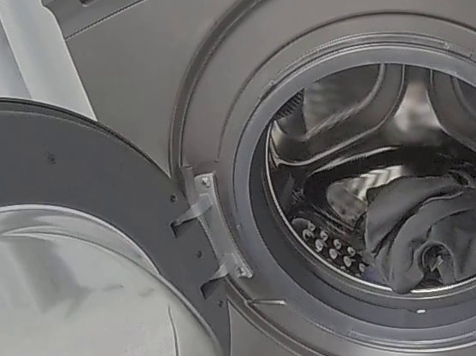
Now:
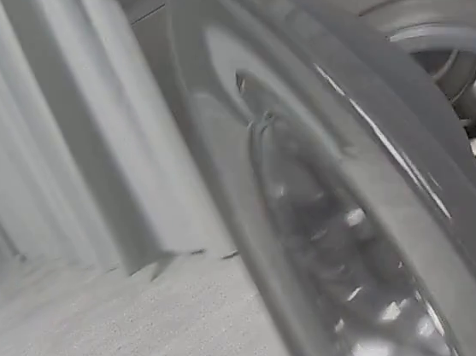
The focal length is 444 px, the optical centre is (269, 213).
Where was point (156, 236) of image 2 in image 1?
[70, 273]
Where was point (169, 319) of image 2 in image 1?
out of view
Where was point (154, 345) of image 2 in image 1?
out of view
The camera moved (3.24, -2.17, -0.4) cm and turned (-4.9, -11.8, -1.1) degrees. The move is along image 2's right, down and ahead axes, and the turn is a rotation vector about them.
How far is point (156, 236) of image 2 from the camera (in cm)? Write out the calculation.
Match in image 1: (70, 273)
Lens distortion: too large to triangulate
Depth by eye ~ 154.3 cm
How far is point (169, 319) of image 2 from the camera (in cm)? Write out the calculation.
Match in image 1: out of view, so can't triangulate
Depth by eye ~ 126.8 cm
